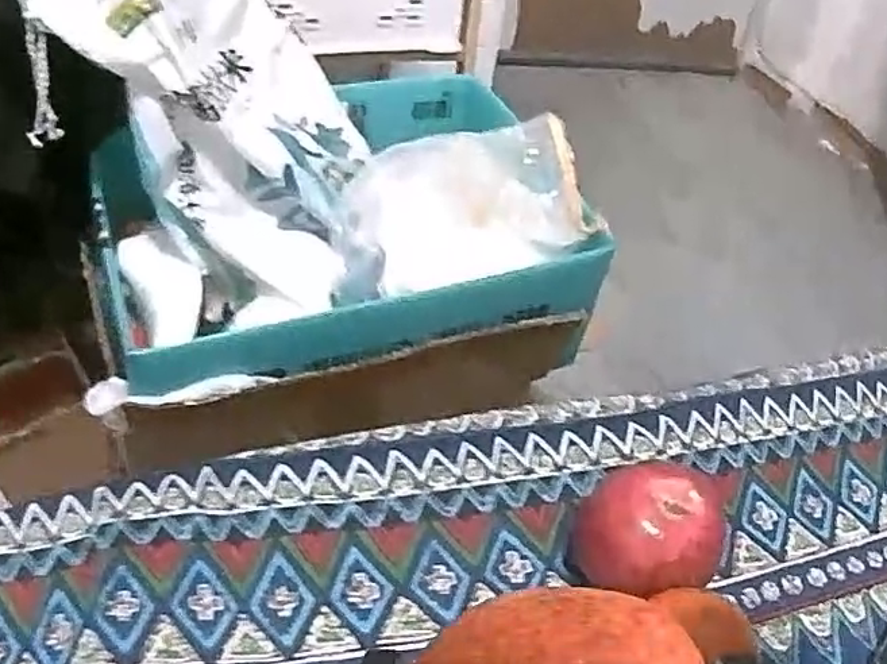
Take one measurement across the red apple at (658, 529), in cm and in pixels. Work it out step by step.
Physical size ≈ 6.8 cm
Endpoints: (573, 529), (725, 529)
Size in the image = 725 - 573 = 152 px
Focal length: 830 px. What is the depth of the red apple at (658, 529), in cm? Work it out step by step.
Distance from the camera = focal length · physical size / size in the image = 830 · 6.8 / 152 = 37.1 cm
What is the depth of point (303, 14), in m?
0.622
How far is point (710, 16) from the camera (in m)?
1.685
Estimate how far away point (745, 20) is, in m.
1.718
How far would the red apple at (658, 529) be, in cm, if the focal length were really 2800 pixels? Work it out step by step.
Distance from the camera = focal length · physical size / size in the image = 2800 · 6.8 / 152 = 125.3 cm
